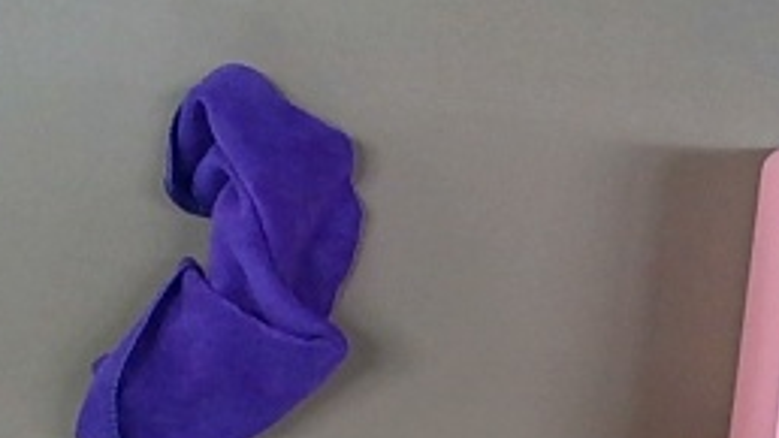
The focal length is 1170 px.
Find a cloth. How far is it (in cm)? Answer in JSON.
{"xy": [234, 345], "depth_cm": 52.8}
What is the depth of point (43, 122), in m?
0.556
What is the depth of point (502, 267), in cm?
57.6
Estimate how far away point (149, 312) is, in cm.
53.8
